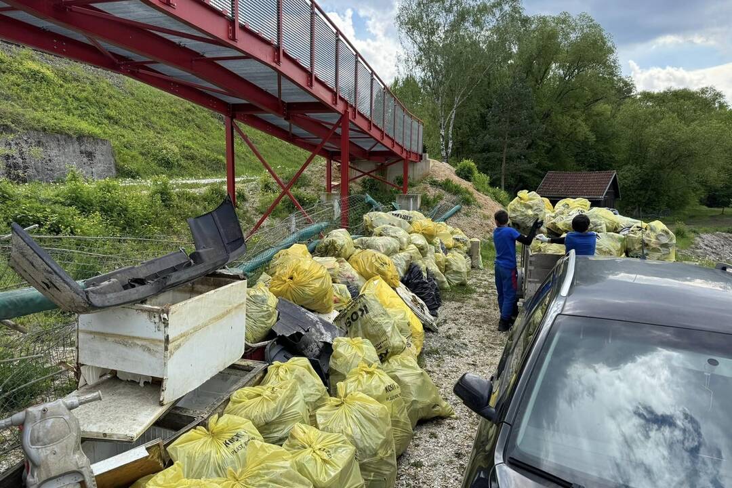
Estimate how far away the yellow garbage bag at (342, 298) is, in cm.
515.2
